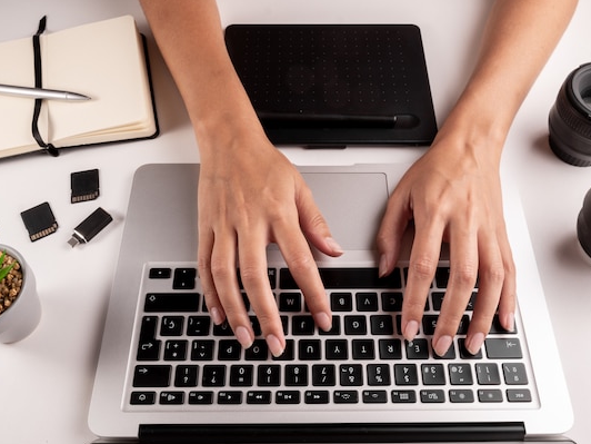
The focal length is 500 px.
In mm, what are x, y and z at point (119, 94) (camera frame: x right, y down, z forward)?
(-220, -160, 626)

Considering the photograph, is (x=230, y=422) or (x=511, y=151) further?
(x=511, y=151)

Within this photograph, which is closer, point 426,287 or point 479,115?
point 426,287

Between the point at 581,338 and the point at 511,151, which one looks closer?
the point at 581,338

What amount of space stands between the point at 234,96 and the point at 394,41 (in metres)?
0.24

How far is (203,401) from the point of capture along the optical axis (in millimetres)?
479

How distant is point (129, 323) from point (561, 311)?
1.50ft

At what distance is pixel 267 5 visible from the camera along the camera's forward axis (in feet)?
2.40

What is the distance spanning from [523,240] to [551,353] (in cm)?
13

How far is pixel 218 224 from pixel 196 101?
172 millimetres

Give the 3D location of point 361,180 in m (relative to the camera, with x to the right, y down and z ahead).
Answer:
(0.08, -0.05, 0.61)

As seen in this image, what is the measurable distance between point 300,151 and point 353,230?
0.13m

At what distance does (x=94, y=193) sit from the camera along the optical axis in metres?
0.60

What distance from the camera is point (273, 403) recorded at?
0.48 meters

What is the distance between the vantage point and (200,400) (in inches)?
18.9

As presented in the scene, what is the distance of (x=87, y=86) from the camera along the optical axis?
631mm

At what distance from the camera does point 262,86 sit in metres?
0.65

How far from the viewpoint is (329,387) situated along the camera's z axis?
48 centimetres

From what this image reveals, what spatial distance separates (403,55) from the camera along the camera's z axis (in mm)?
679

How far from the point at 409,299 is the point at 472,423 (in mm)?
126

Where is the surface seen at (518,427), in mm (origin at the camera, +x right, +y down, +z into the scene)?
(209, 193, 472)
